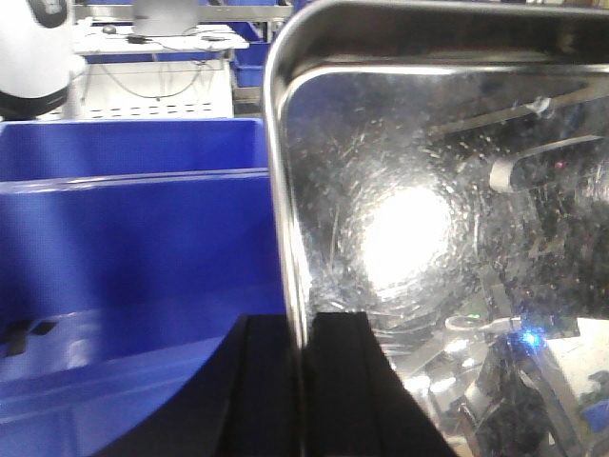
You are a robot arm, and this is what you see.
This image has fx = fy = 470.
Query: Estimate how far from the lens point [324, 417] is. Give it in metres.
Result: about 0.081 meters
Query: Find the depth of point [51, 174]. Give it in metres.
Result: about 0.750 meters
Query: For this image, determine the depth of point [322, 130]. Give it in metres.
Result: about 0.177 meters
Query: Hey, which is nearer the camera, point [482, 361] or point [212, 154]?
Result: point [482, 361]
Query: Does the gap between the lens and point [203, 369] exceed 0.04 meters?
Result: yep
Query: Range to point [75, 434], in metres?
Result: about 0.296 meters
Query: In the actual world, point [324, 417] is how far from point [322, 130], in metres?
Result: about 0.116 meters
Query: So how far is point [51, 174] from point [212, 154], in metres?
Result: about 0.259 meters
